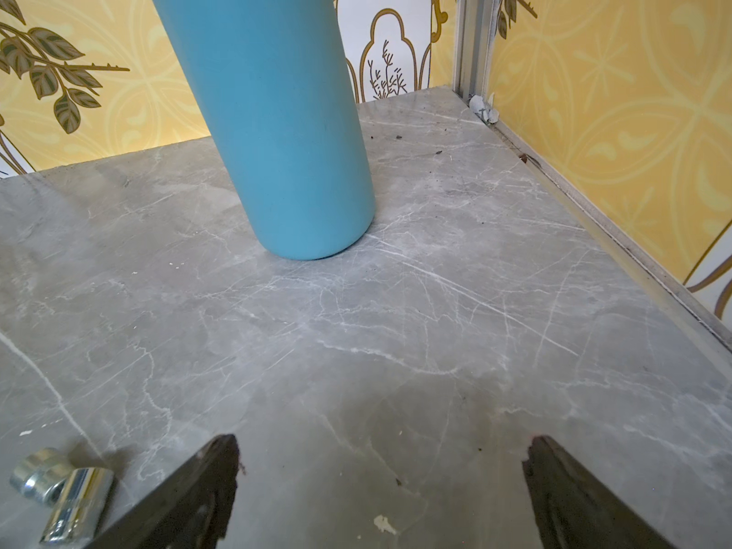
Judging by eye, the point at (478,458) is 145 millimeters from the camera.
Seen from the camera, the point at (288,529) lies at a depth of 137 millimeters.
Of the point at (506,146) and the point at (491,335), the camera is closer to the point at (491,335).
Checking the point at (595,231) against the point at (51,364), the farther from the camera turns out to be the point at (595,231).
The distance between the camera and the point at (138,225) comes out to 300 millimeters.
